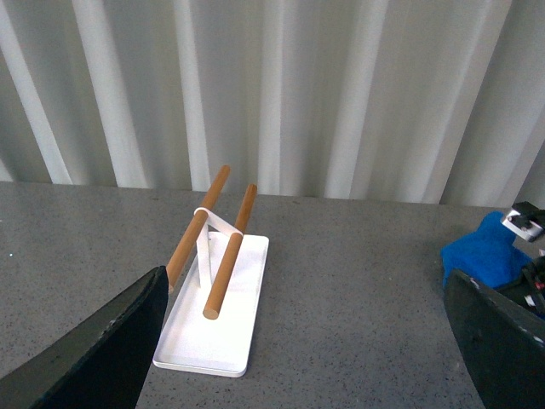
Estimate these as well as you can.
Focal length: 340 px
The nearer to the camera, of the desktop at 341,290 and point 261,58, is the desktop at 341,290.
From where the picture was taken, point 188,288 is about 475 mm away.
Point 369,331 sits 426 mm from the camera.
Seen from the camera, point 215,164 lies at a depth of 673 mm.
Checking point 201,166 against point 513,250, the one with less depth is point 513,250.
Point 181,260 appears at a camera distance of 314 mm.
